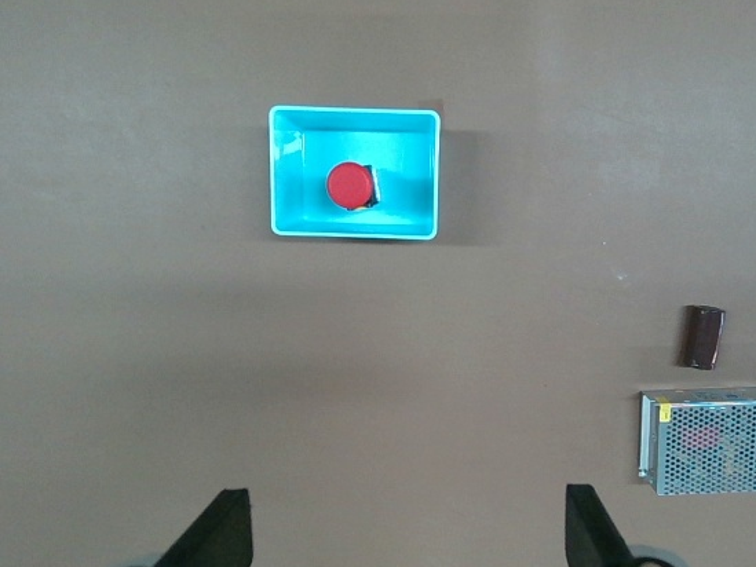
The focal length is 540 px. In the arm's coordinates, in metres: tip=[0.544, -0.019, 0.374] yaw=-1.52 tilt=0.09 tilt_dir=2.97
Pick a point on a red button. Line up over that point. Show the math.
Red button: at (350, 180)
Spot straight below the gripper: (442, 292)
Offset right in the picture ≈ -0.073 m
Offset up in the picture ≈ 0.109 m
Picture right, in the arm's axes = (cos(yaw), sin(yaw)) = (cos(-1.52), sin(-1.52)) = (0.051, -0.999)
Picture up, in the arm's axes = (-sin(yaw), cos(yaw)) = (0.999, 0.051)
Move = offset right × picture right + offset up × picture up = -0.073 × (0.051, -0.999) + 0.109 × (0.999, 0.051) = (0.105, 0.078) m
New position = tip + move = (0.544, -0.019) + (0.105, 0.078) = (0.649, 0.059) m
Length of the move = √(0.105² + 0.078²) = 0.131 m
Already lined up (within 0.02 m)? 0.131 ≥ 0.02, so no
